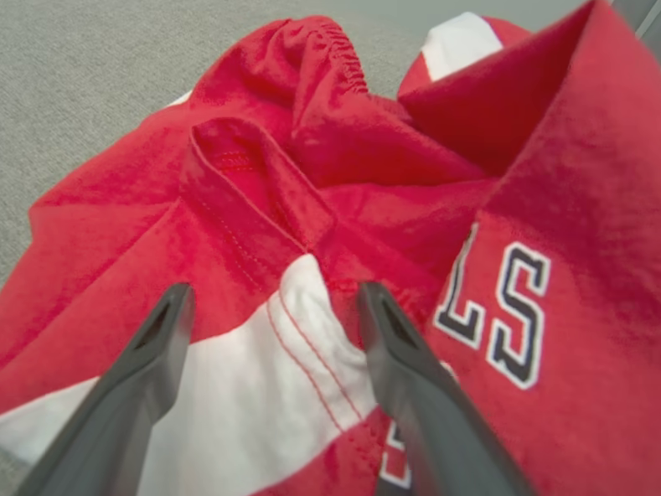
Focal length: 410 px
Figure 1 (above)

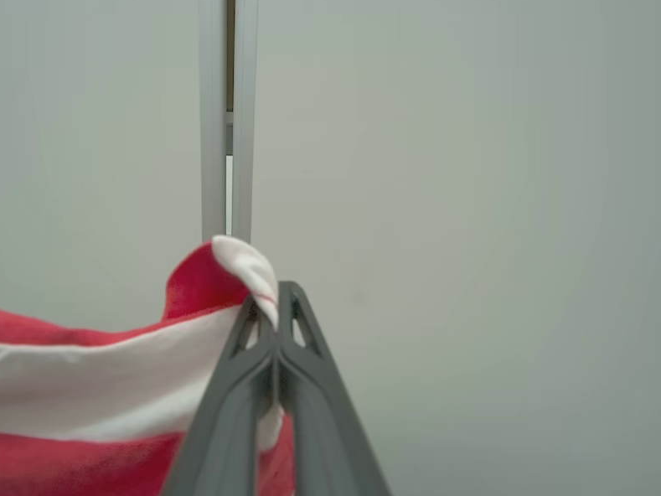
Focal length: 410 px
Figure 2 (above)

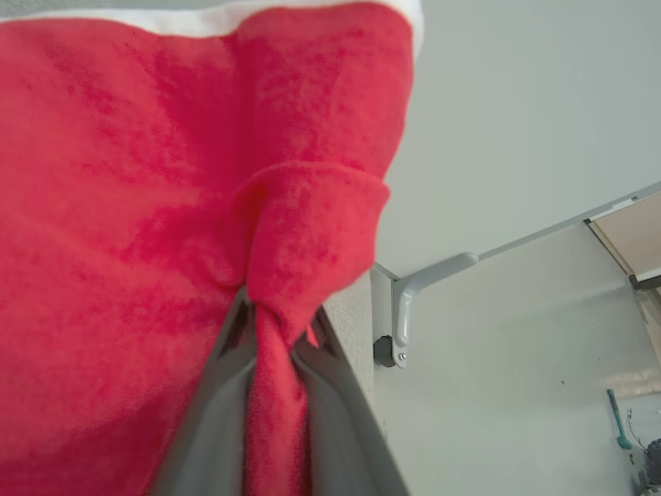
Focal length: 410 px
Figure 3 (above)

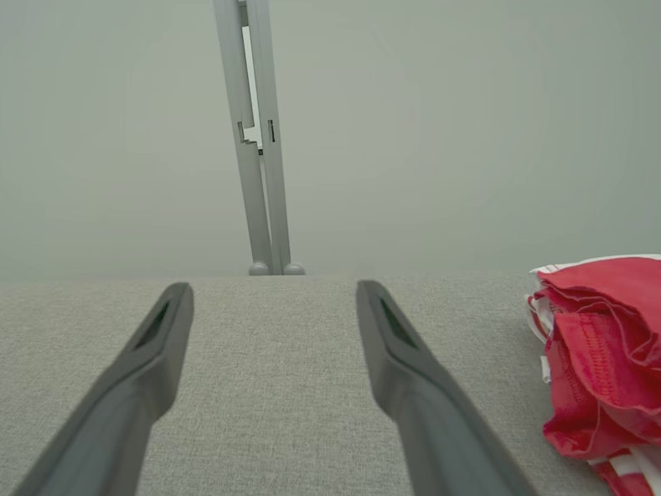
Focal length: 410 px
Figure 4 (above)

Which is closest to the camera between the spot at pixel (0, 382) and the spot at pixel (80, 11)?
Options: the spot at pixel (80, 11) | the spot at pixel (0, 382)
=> the spot at pixel (0, 382)
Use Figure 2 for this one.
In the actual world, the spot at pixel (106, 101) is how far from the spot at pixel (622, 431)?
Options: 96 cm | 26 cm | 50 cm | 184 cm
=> 96 cm
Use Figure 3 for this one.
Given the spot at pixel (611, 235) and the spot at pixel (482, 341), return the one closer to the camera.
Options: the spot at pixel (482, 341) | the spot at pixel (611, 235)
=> the spot at pixel (482, 341)
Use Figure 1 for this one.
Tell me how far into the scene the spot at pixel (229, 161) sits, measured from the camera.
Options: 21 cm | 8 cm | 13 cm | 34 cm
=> 13 cm
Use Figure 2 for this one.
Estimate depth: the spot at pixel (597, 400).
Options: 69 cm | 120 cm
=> 69 cm
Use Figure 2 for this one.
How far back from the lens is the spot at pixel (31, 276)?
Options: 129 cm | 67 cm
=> 67 cm
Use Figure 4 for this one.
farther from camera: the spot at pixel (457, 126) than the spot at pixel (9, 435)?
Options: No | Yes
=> Yes
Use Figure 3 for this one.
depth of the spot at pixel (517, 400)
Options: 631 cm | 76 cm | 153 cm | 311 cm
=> 153 cm
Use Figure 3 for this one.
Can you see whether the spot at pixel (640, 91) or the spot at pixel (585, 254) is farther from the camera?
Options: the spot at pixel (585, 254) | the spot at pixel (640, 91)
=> the spot at pixel (585, 254)
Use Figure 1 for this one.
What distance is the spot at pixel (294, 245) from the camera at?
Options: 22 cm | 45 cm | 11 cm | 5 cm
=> 11 cm
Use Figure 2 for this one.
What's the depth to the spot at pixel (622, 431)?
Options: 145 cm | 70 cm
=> 70 cm
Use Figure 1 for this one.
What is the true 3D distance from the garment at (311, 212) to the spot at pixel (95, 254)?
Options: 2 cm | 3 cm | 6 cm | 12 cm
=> 6 cm
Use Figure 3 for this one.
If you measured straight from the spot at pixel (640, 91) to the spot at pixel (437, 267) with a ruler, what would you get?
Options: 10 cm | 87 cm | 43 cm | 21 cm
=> 43 cm
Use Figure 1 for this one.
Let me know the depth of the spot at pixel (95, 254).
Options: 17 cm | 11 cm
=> 11 cm
